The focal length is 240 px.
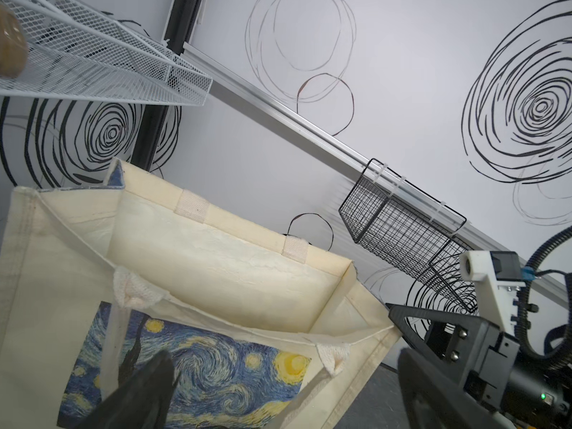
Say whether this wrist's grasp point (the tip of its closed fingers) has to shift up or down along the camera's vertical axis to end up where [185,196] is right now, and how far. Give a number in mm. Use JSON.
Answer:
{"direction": "up", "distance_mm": 73}

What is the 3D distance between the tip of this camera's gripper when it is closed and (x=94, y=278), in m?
0.175

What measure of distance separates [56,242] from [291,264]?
0.848 feet

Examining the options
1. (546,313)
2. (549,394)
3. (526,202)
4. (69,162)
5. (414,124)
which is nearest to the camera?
(549,394)

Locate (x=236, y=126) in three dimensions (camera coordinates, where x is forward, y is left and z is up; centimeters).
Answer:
(52.6, 10.8, 17.9)

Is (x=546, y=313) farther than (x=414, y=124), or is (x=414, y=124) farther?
(x=546, y=313)

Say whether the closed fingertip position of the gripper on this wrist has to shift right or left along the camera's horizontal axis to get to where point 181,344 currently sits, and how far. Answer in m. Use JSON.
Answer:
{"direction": "left", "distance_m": 0.104}

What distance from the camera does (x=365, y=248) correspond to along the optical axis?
61.7cm

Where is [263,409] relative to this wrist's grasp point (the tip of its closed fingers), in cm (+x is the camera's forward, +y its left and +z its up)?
(17.6, 2.5, -15.6)

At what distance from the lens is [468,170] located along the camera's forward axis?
20.91 inches

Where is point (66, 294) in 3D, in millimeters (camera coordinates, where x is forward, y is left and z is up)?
(190, 176, -60)

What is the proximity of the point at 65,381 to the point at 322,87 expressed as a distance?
0.541m

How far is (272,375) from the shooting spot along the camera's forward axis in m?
0.265

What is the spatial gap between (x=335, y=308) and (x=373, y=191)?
0.276 meters

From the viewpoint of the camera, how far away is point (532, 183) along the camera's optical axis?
0.536m

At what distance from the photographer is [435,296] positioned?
64.8 cm

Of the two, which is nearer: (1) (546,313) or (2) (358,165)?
(2) (358,165)

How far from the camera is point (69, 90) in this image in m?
0.184

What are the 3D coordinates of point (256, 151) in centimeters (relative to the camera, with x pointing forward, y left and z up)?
(54.2, 6.6, 13.3)

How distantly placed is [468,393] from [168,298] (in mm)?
277

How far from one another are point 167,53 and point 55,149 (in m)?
0.222

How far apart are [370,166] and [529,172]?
359 millimetres

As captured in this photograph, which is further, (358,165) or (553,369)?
(358,165)

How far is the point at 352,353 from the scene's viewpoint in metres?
0.266

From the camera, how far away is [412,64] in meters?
0.467

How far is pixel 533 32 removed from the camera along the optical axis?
0.443m

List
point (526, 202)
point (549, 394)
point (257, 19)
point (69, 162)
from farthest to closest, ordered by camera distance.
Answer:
point (526, 202)
point (257, 19)
point (69, 162)
point (549, 394)
